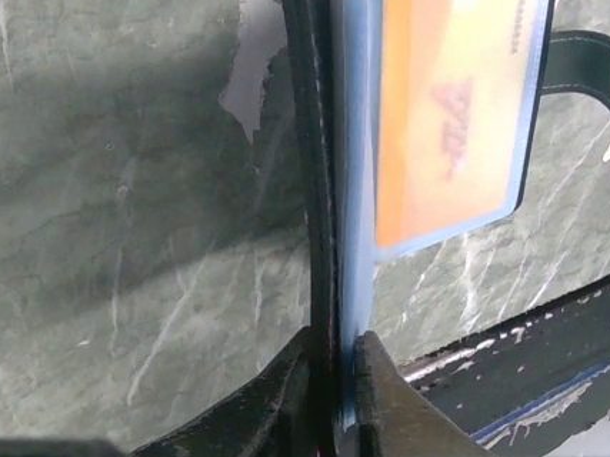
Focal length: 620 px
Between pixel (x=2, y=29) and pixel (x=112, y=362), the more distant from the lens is pixel (x=112, y=362).
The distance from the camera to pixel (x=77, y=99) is fourteen centimetres.
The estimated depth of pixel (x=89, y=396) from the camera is seventeen centimetres.
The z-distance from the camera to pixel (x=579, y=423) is thirty-six centimetres.
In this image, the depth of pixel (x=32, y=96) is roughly thirteen centimetres.
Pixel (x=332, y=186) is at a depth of twelve centimetres.
